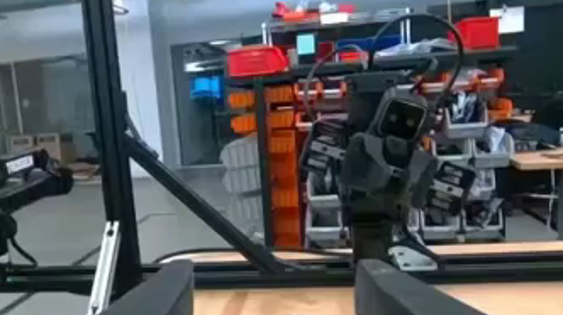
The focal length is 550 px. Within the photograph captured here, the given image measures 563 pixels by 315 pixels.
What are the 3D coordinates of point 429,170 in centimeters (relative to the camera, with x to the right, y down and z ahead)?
(15.4, 1.4, 60.2)

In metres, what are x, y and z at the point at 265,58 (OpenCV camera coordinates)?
(-0.087, -0.475, 2.686)

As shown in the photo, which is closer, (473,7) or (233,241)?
(233,241)

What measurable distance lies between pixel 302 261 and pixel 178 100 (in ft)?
15.36

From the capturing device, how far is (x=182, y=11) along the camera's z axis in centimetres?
530.3

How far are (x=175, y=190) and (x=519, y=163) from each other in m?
1.84

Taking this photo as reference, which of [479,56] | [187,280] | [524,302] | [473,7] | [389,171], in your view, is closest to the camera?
[187,280]

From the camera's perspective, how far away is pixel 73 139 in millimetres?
5181

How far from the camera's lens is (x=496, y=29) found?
7.858 ft

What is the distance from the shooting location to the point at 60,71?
5175 mm

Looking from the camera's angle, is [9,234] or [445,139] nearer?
[9,234]

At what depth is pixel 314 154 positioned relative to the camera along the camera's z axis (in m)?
0.63

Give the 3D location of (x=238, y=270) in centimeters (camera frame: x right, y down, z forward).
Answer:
(-6.7, 16.9, 81.4)

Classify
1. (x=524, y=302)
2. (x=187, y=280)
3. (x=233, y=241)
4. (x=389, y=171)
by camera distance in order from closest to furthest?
(x=187, y=280) → (x=389, y=171) → (x=524, y=302) → (x=233, y=241)

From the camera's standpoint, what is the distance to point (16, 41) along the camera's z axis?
5.13m

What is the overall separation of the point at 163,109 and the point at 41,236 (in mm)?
1959

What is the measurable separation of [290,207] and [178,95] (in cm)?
292.6

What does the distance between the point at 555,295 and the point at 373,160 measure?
1.024ft

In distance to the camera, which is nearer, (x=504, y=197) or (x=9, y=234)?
(x=9, y=234)

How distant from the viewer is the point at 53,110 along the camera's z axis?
5164 mm

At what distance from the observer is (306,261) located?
0.82 m

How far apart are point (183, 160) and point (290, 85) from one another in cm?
285.6

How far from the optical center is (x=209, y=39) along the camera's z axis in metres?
5.33
